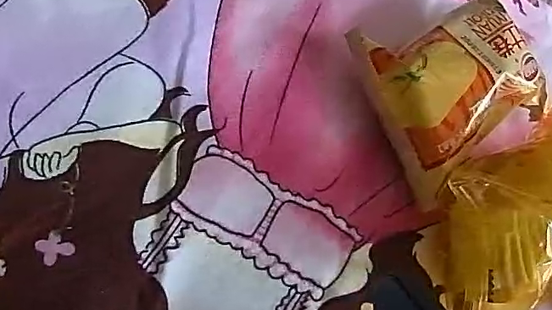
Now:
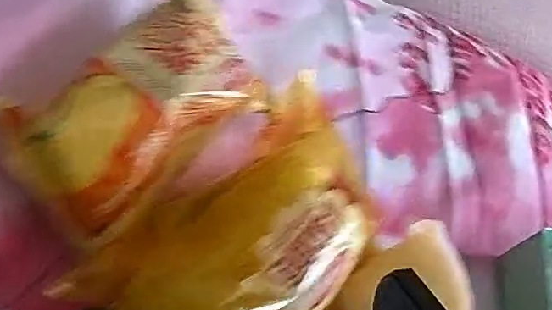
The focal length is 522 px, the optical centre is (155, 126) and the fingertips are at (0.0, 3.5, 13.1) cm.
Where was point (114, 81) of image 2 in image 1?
[458, 48]
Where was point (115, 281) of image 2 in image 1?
[437, 209]
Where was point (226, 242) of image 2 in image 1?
[541, 186]
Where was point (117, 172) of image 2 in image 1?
[456, 120]
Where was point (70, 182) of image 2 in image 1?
[423, 120]
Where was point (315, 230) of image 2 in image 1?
out of view
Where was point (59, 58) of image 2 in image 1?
[388, 23]
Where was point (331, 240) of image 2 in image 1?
out of view
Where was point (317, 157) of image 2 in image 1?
out of view
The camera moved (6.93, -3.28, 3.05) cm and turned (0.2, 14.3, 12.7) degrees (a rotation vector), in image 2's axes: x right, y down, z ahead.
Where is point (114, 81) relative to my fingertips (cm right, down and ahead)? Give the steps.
Same point in image 1: (458, 48)
Lens distortion: too large to triangulate
Estimated depth ~ 15.5 cm
Right of the camera = (x - centre x) * depth / focal length = (114 - 155) * 15.5 / 522 = -1.2 cm
Down from the camera = (y - centre y) * depth / focal length = (81 - 126) * 15.5 / 522 = -1.3 cm
Offset = (right, down, depth) - fingertips = (-1.2, -1.3, 15.5) - (0.0, 3.5, 13.1) = (-1.2, -4.8, 2.4) cm
Between the fingers? no
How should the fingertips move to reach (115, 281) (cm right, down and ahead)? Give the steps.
Same point in image 1: (437, 209)
Lens distortion: too large to triangulate
Estimated depth ~ 14.3 cm
Right of the camera ~ -1.1 cm
Down from the camera ~ 4.4 cm
Offset = (right, down, depth) - fingertips = (-1.1, 4.4, 14.3) - (0.0, 3.5, 13.1) = (-1.1, 0.9, 1.2) cm
Between the fingers? maybe
